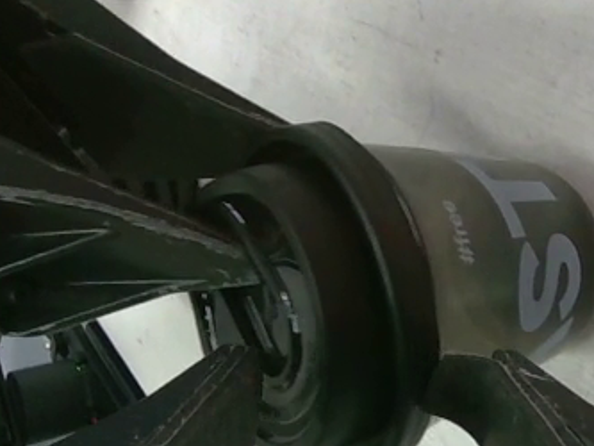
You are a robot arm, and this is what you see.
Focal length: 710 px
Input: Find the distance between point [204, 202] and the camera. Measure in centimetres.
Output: 17.2
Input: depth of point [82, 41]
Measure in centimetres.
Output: 18.5
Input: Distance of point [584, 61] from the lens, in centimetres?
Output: 20.5
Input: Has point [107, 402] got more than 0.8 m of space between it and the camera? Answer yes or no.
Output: No.
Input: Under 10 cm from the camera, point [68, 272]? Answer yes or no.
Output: No.
